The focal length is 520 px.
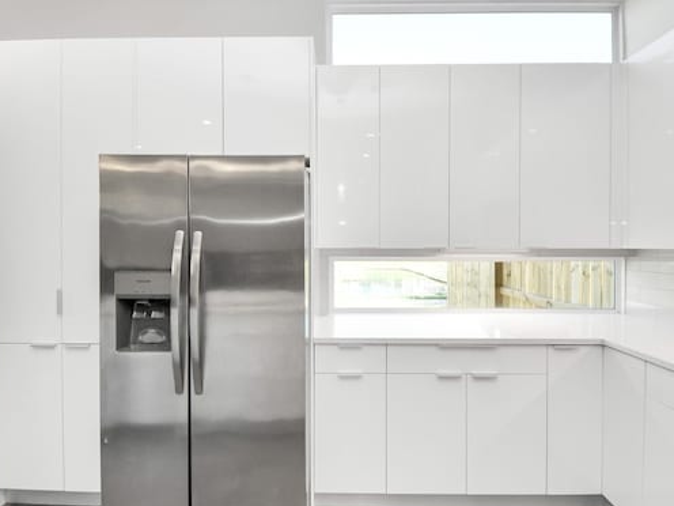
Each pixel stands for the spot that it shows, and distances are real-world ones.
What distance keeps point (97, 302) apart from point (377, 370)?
1448mm

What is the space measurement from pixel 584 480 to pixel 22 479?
2816 mm

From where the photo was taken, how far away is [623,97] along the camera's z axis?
289 centimetres

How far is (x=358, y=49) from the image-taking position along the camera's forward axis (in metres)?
3.37

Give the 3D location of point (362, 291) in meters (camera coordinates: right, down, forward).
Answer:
(0.16, 0.25, 3.32)

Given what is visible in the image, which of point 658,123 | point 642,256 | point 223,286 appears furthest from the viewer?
point 642,256

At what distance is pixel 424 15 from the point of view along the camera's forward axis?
3369 millimetres

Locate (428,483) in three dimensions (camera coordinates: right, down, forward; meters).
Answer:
(0.45, 1.14, 2.60)

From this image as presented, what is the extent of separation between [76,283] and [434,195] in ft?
6.39

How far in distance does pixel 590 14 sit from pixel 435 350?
2463 mm

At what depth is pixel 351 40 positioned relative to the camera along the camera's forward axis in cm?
337

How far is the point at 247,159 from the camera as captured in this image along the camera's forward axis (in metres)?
2.13

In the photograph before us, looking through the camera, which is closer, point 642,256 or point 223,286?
point 223,286

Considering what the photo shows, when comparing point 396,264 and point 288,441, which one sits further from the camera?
point 396,264

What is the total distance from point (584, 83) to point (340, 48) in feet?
4.89

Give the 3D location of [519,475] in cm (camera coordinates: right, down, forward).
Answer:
(90, 109, 258)

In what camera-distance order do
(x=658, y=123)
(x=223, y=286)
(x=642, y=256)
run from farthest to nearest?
(x=642, y=256), (x=658, y=123), (x=223, y=286)

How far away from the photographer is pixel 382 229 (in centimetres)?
296

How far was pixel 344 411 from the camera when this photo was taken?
2603 millimetres

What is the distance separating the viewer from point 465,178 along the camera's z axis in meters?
2.94

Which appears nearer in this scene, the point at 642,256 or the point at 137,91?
the point at 137,91

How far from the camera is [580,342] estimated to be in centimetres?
256

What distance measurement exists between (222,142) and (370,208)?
2.92 ft
